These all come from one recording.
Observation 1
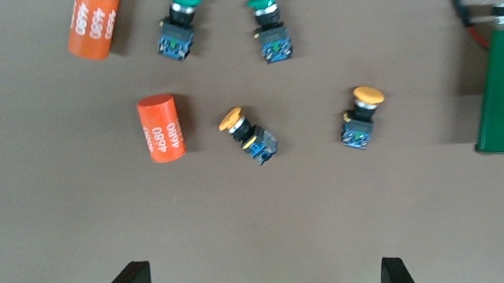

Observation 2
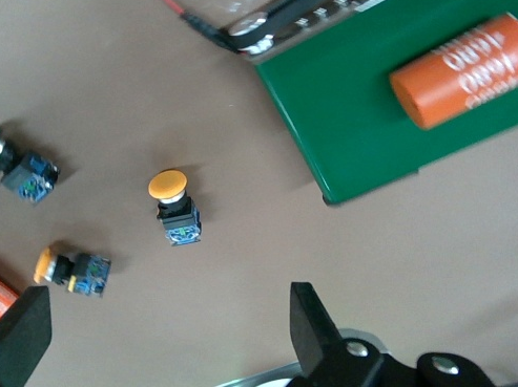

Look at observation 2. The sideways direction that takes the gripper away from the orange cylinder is left.
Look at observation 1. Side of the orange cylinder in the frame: left.
